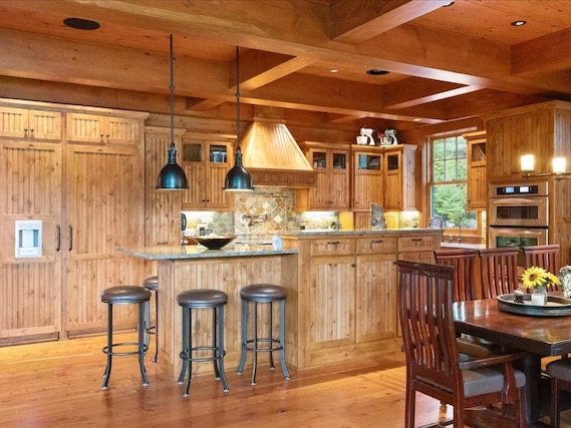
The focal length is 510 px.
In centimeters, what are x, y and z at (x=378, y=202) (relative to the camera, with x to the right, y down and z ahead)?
(152, -18, 828)

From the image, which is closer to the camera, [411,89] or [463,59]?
[463,59]

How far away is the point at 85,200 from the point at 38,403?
2.60 m

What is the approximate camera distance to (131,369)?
14.9 ft

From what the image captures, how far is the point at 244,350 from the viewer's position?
4324mm

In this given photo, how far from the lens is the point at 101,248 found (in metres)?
5.86

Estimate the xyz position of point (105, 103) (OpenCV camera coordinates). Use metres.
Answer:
(-2.17, -1.34, 6.19)

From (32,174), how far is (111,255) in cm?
122

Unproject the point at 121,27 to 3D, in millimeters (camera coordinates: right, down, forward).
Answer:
(-1408, -1607, 4400)

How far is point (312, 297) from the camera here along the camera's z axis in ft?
15.0

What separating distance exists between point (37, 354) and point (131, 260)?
1437 mm

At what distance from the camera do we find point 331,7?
154 inches

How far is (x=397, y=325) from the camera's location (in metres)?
5.06

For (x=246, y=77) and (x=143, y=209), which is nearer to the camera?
(x=246, y=77)

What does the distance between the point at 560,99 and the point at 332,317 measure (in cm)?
376

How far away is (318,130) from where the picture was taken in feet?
26.4

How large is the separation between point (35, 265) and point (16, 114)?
5.30 ft

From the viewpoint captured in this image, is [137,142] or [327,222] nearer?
[137,142]

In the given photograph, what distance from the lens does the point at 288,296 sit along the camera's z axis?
4.67 m

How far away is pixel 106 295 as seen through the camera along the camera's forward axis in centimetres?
400

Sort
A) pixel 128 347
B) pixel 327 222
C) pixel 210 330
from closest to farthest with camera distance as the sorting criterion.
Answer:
pixel 210 330
pixel 128 347
pixel 327 222

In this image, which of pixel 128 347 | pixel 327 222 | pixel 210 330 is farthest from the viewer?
pixel 327 222

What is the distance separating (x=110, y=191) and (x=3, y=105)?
1.40 metres
